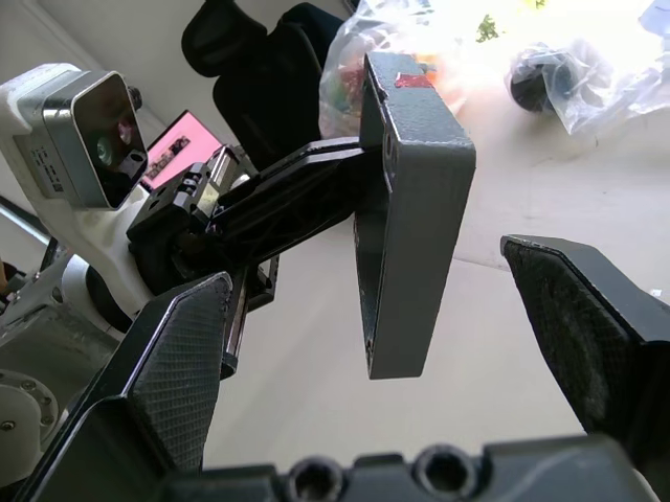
the surface at x=645, y=295 observed depth = 7 centimeters
the surface at x=146, y=218 depth from viewpoint = 15 centimeters
the surface at x=181, y=258 observed depth = 16 centimeters
Euclidean the surface at x=146, y=218–the surface at x=181, y=258 = 2 centimeters
depth at the surface at x=133, y=264 = 15 centimeters
the surface at x=342, y=42 → the surface at x=264, y=297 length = 45 centimeters
